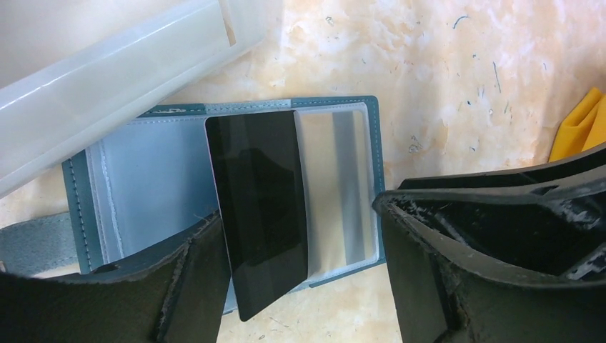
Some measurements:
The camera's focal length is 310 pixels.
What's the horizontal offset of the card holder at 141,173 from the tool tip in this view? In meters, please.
Left by 0.074m

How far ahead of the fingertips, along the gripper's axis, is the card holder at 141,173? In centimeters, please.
0.6cm

